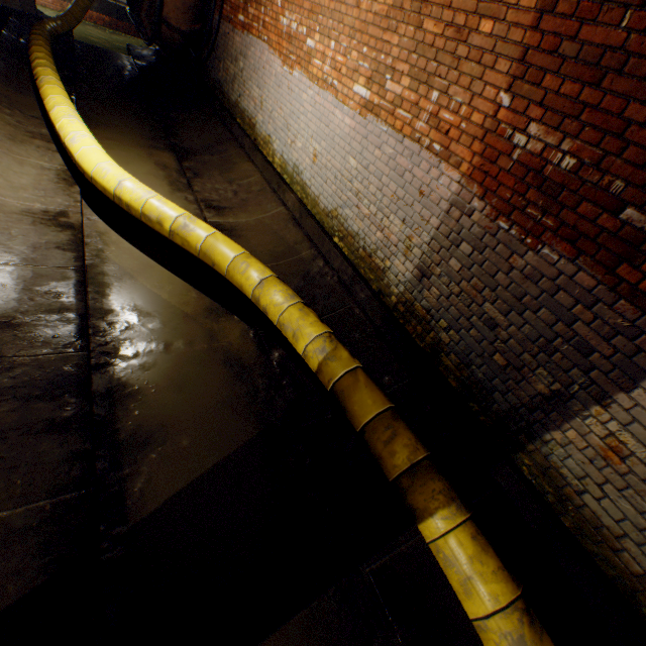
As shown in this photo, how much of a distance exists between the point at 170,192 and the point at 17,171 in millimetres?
1976

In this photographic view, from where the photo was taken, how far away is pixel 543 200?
8.16ft

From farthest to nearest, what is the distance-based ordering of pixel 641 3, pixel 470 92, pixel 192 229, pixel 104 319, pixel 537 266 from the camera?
pixel 192 229 > pixel 104 319 > pixel 470 92 > pixel 537 266 > pixel 641 3

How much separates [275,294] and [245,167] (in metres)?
4.38

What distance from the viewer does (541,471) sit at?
2.73 m

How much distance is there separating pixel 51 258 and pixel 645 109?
522 centimetres

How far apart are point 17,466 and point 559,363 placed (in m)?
3.98

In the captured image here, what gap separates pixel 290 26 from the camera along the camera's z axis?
17.1 ft

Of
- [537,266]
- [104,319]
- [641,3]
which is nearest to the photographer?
[641,3]

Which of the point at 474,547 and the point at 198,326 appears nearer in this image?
the point at 474,547

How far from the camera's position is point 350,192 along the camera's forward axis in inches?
175

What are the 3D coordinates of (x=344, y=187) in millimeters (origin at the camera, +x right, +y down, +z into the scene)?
(305, -1908, 4539)

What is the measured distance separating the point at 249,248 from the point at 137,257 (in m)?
1.53

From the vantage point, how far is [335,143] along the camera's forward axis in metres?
4.61

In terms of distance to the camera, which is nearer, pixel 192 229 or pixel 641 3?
pixel 641 3

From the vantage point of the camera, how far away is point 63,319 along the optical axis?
310cm

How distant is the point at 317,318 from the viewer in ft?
11.3

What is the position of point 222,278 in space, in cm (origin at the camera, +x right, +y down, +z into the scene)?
(-141, -63, 452)

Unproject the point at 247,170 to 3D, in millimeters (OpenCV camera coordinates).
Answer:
(-1528, -3107, 6562)

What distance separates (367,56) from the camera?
3840 millimetres

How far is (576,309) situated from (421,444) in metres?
1.57

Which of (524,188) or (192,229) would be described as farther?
(192,229)

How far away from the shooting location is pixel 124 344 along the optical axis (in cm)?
327
